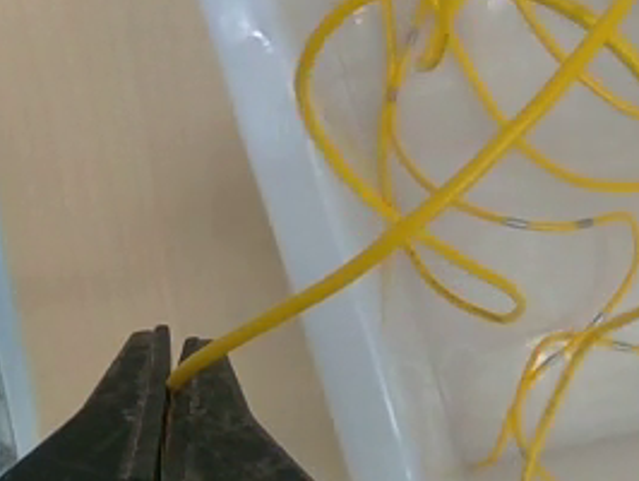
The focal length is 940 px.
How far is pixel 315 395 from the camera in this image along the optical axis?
22.0cm

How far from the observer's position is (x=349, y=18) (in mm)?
199

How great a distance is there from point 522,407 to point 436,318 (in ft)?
0.091

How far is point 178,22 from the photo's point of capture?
8.04 inches

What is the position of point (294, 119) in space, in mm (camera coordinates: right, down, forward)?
(-4, -17, 130)

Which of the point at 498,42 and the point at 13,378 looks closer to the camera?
the point at 498,42

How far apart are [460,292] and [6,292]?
0.108 meters

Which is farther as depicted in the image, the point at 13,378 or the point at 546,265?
the point at 13,378

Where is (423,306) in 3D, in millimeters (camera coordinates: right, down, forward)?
(23, 15, 211)

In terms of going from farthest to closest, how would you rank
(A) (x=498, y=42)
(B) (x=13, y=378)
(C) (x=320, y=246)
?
(B) (x=13, y=378), (A) (x=498, y=42), (C) (x=320, y=246)

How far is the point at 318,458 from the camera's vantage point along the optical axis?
223 mm

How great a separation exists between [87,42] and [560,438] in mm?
138

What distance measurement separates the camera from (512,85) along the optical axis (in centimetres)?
20.0

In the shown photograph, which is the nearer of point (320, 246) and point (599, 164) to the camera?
point (320, 246)

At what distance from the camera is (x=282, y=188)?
13.3 cm

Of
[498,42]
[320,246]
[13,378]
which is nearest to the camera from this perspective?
[320,246]

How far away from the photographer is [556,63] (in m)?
0.197

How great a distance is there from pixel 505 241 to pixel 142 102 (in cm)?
8.5

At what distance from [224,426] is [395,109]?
0.115m

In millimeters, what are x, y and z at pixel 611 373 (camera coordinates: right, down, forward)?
(63, 29, 211)

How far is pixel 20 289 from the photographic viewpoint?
0.726 feet

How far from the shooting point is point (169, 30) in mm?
205

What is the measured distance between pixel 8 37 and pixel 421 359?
118 mm
